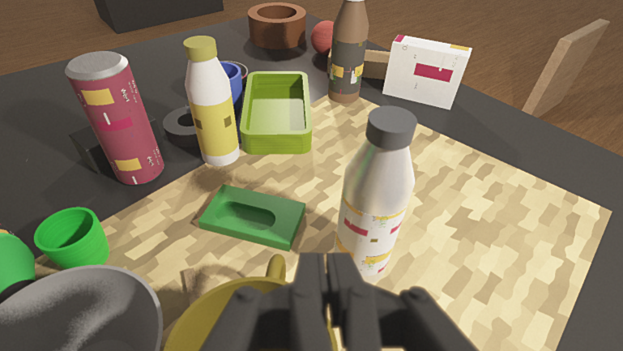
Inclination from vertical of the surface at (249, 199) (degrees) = 90
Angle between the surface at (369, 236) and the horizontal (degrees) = 90
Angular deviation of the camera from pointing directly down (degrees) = 48
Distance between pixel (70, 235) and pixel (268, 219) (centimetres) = 18.4
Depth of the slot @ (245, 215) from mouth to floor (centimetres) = 0.8
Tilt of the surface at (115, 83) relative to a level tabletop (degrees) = 90
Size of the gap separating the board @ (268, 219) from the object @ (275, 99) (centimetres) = 6.9
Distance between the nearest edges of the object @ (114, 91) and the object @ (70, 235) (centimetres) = 7.1
